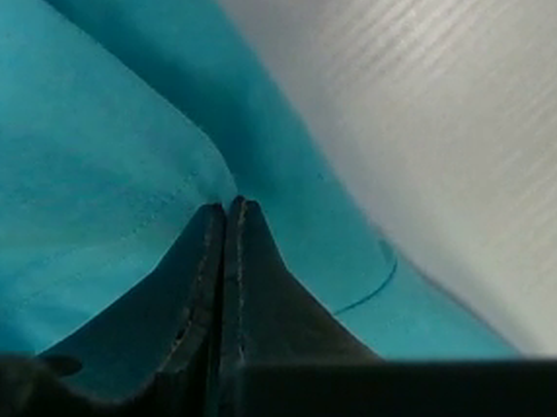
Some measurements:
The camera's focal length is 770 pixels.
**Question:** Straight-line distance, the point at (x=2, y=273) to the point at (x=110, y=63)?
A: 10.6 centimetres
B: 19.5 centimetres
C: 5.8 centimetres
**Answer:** C

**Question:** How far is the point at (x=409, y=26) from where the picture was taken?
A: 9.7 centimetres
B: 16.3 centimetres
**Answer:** B

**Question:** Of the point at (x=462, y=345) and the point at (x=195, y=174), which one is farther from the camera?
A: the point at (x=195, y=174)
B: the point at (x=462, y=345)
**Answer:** B

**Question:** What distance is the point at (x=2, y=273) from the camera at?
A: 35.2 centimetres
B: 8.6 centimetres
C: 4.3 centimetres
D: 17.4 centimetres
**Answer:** D

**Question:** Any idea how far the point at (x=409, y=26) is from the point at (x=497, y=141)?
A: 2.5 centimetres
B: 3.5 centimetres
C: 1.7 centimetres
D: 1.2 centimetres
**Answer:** B

